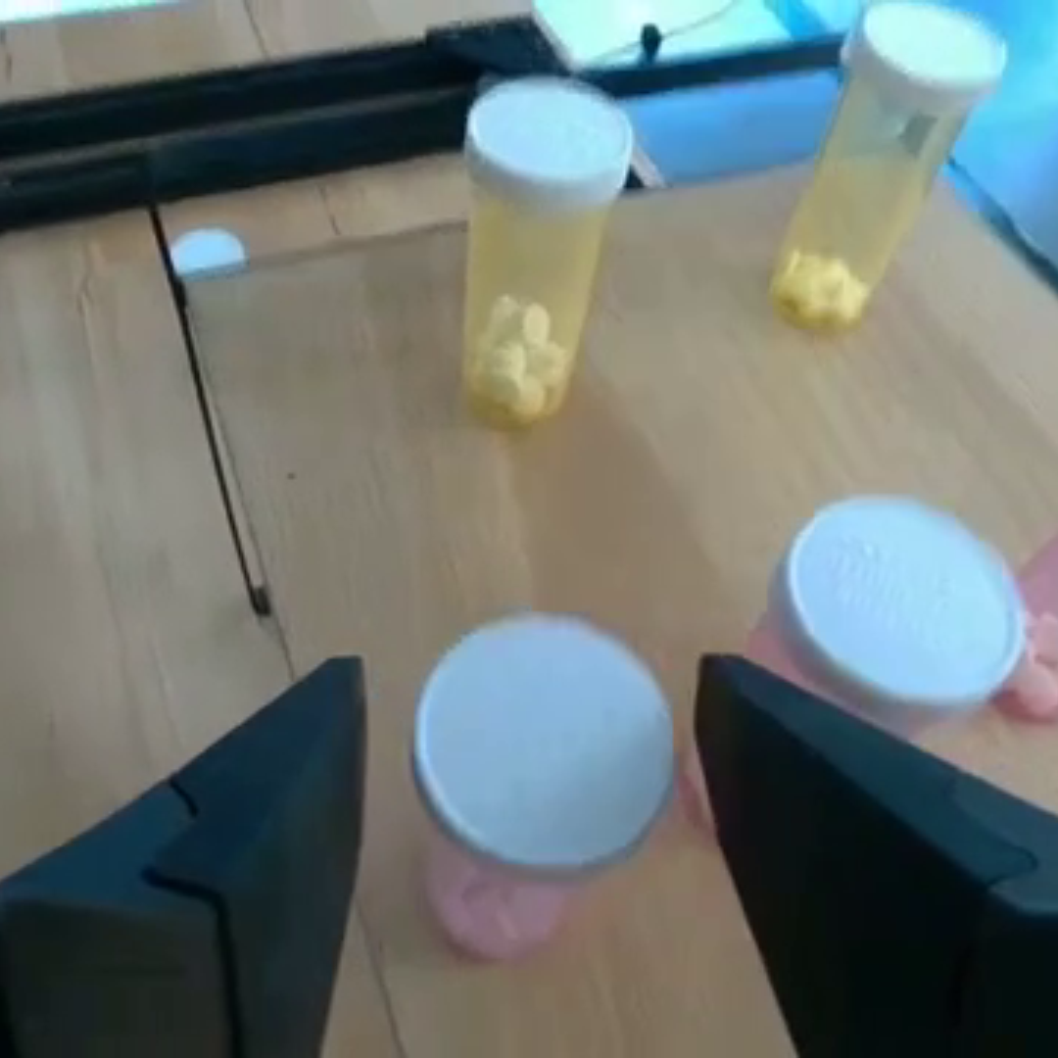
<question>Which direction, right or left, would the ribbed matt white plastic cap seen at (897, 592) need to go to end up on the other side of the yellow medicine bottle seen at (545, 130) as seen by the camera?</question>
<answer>Left</answer>
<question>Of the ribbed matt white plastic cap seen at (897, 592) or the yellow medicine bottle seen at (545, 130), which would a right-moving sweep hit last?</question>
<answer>The ribbed matt white plastic cap</answer>
